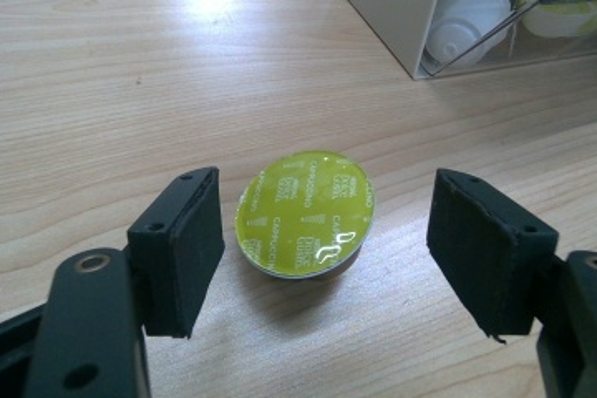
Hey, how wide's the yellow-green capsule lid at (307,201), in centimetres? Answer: 4 cm
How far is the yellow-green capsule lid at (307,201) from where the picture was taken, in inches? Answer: 5 in
